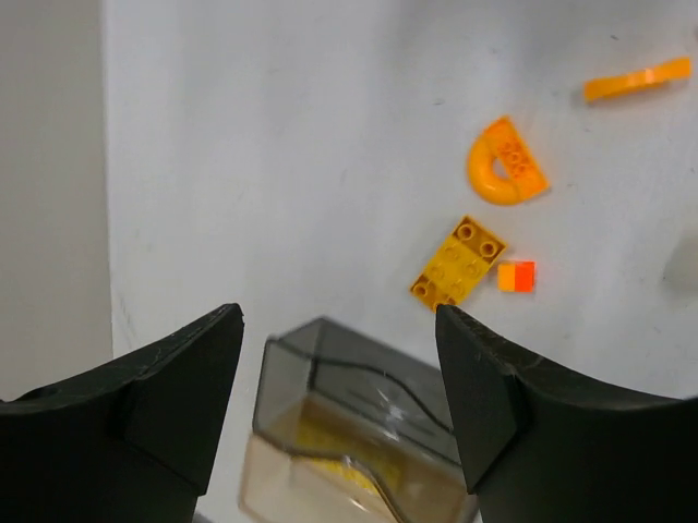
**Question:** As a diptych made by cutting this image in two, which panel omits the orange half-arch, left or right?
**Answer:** Left

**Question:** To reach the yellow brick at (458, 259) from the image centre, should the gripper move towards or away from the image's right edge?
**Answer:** Towards

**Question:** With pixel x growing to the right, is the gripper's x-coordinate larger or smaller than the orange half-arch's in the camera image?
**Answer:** Smaller

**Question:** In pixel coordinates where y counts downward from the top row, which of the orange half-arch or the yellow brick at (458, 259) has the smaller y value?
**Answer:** The orange half-arch

